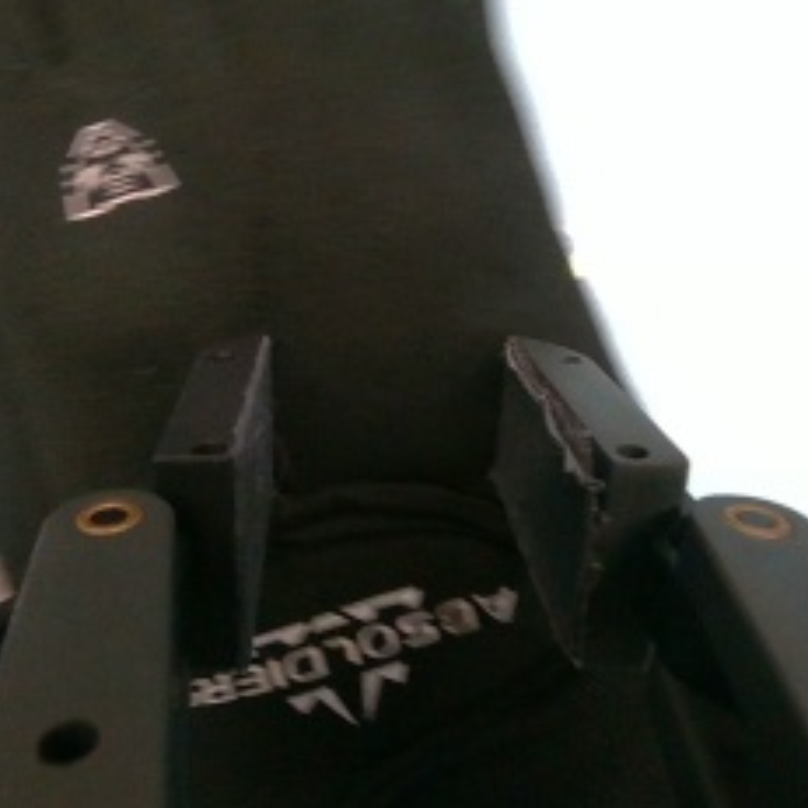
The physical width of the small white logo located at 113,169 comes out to 1.3cm.
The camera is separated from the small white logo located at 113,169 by 9.9cm.
